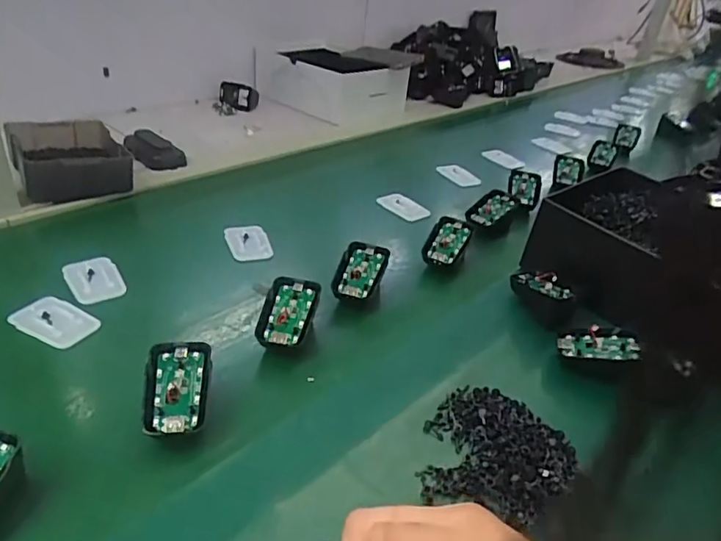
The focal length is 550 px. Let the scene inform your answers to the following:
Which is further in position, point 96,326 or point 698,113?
point 698,113

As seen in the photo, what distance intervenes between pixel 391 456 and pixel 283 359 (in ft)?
0.398

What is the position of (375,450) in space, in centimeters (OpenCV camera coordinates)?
(1.1, 12.9, 39.3)

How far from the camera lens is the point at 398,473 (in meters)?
0.378

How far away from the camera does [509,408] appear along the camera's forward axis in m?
0.428

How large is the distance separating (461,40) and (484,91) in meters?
0.129

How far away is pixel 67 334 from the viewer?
1.496 feet

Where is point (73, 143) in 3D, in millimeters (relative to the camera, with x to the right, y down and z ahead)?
(-386, -170, 739)

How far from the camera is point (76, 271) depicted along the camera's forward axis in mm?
523

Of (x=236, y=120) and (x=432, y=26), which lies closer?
(x=236, y=120)

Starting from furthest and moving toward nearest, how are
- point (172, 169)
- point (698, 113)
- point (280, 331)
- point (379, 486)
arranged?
point (698, 113) → point (172, 169) → point (280, 331) → point (379, 486)

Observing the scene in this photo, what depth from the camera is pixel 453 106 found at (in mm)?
1160

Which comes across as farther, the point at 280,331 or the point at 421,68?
the point at 421,68

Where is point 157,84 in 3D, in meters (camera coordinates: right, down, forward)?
(-0.440, -0.402, 1.190)

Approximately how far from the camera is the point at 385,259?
54.7cm

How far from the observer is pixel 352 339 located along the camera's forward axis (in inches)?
20.18

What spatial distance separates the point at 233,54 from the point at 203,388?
785mm

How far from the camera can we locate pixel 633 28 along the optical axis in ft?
6.519

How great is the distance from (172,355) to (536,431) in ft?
0.900

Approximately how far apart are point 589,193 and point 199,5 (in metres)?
0.780

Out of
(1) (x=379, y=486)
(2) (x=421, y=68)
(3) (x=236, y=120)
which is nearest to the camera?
(1) (x=379, y=486)

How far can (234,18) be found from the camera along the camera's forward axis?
101.1 centimetres

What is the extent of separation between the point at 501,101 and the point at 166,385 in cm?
110.0
